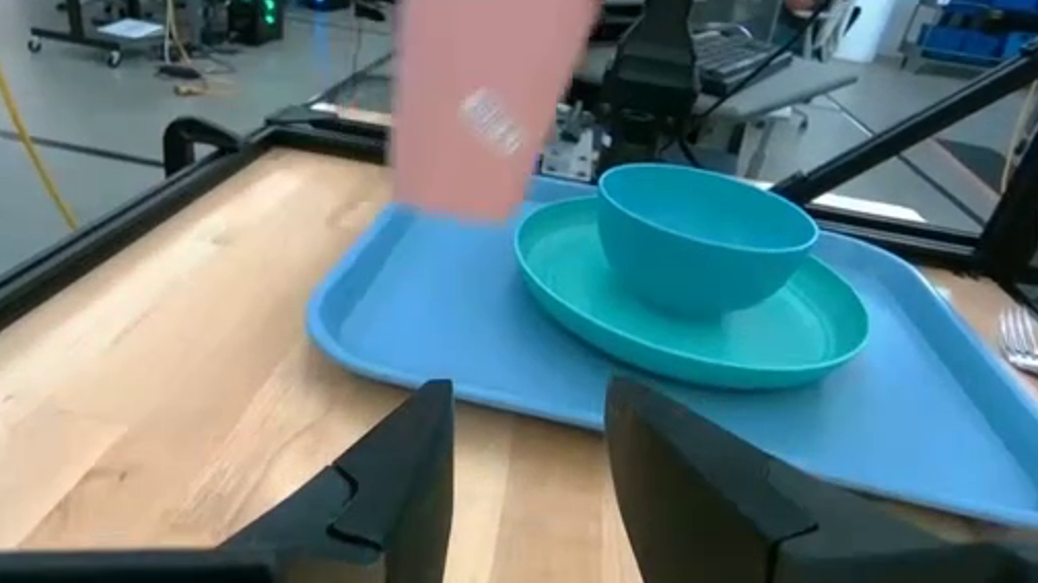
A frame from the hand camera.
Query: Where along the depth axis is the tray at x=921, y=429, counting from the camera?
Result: Around 16.0 inches.
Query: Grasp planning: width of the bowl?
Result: Around 5.2 inches.
